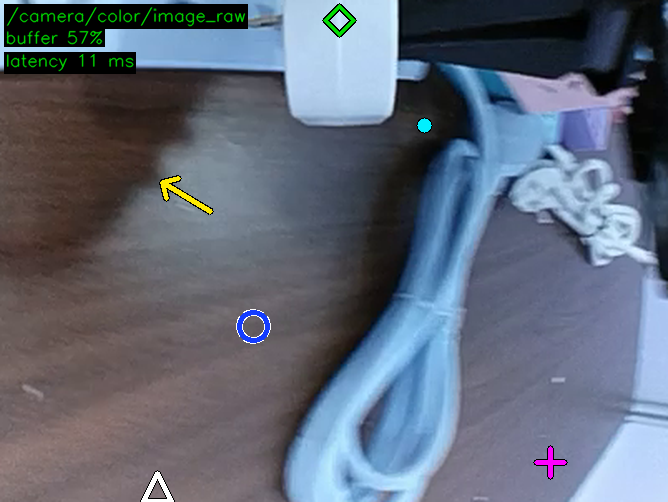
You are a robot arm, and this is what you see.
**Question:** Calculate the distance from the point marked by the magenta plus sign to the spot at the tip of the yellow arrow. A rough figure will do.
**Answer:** 42 cm

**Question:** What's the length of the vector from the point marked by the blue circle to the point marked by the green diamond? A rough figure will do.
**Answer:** 13 cm

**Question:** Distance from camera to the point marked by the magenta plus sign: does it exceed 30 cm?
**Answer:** Yes

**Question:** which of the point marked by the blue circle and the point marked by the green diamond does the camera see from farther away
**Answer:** The point marked by the blue circle

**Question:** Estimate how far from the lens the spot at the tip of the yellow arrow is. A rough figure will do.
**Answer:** 16 cm

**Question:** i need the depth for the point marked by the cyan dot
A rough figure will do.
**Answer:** 26 cm

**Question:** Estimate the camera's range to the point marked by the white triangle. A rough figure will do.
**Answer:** 16 cm

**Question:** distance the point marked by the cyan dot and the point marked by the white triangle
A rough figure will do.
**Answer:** 19 cm

